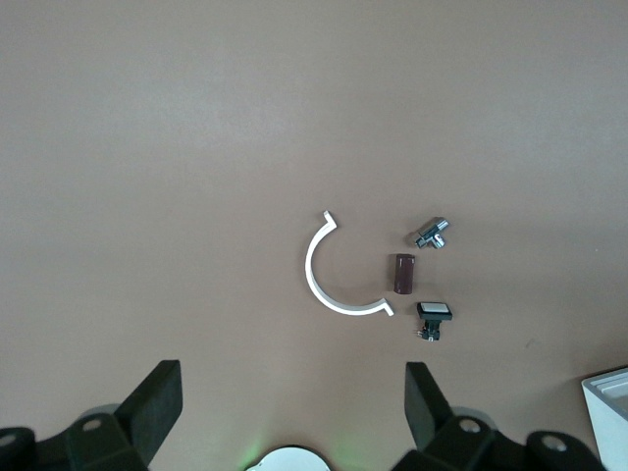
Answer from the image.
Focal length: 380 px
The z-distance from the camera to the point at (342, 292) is 25 in.
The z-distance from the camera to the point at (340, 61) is 22 in.
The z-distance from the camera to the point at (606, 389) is 25 in.
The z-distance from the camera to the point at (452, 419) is 4 in.
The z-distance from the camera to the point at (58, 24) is 23 in.
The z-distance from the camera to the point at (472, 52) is 22 in.
